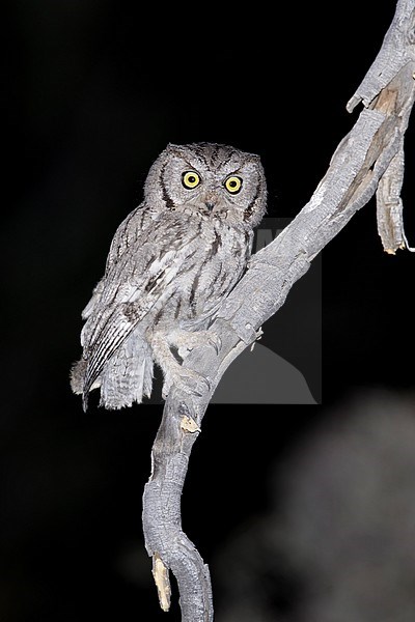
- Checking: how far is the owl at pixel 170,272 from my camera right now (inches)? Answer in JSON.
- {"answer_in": 29.9}
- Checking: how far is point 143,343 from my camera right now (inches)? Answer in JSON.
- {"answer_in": 31.3}
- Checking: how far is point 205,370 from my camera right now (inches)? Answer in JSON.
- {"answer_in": 27.4}
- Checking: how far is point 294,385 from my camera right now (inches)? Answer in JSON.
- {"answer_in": 34.5}
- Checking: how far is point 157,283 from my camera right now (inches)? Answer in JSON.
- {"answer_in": 29.7}
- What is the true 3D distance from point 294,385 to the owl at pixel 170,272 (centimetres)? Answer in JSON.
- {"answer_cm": 17.6}
